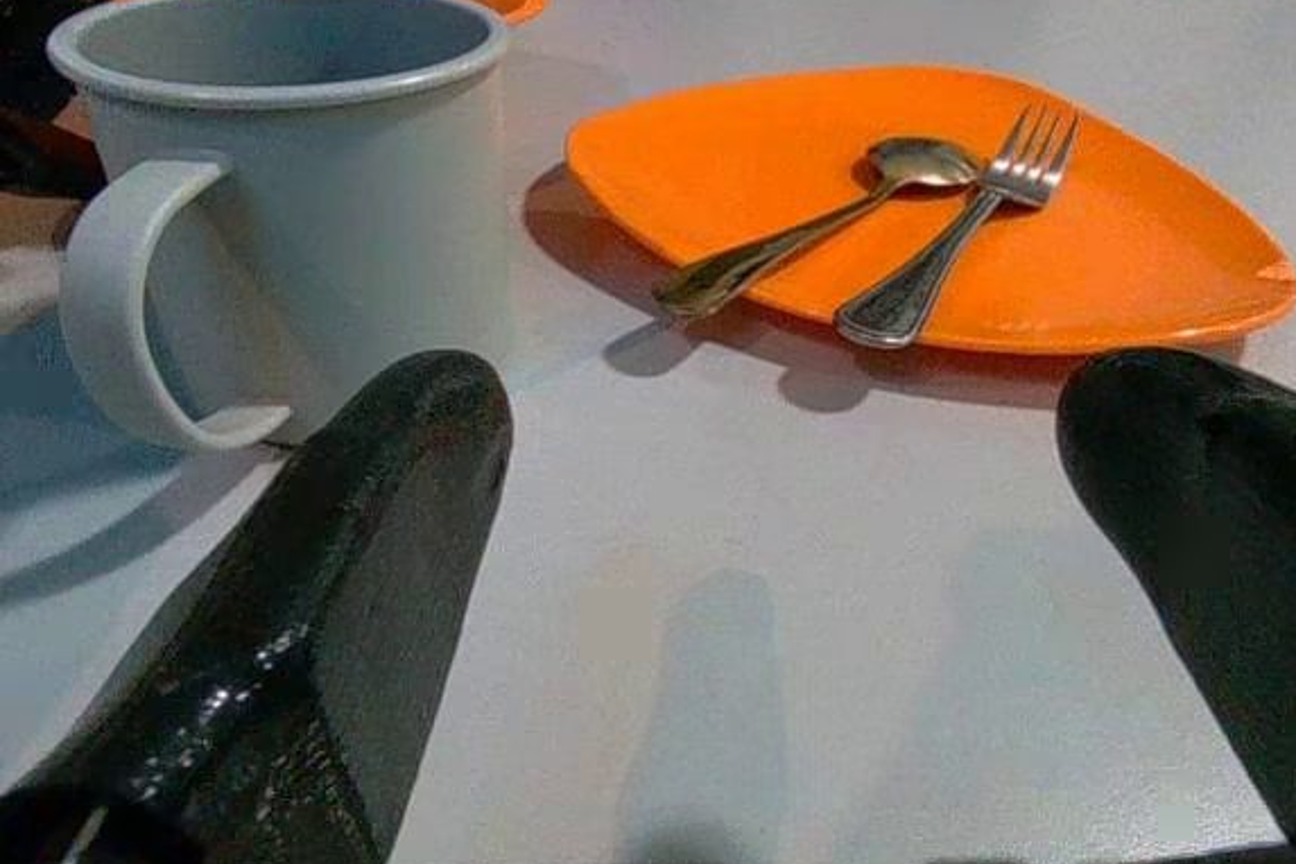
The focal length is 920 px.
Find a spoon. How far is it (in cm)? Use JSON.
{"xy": [702, 288], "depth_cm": 21.7}
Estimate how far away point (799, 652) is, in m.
0.158
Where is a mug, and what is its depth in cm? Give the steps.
Pixel: (299, 132)
Endpoints: (79, 223), (502, 202)
Size in the image = √((502 - 79)² + (223 - 202)²) = 424 px
Physical size ≈ 7.8 cm
Depth = focal length × physical size / size in the image = 920 × 7.8 / 424 = 16.9 cm
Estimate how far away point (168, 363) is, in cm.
17.5
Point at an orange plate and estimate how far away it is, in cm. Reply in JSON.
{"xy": [1138, 254], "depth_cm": 28.9}
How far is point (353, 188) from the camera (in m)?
0.163
